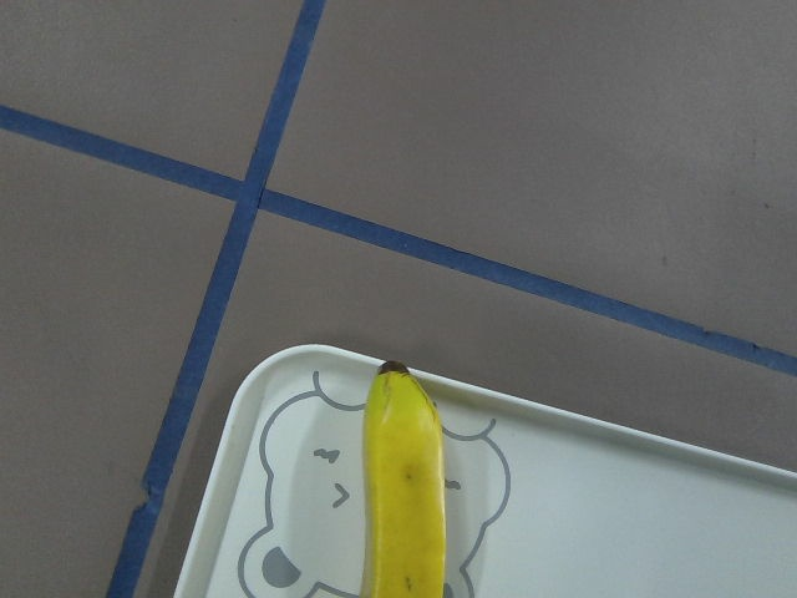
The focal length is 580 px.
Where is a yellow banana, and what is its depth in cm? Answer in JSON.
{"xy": [402, 432], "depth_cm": 22.0}
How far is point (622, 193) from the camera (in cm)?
29.7
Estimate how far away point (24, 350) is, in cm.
23.6
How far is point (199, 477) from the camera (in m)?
0.241
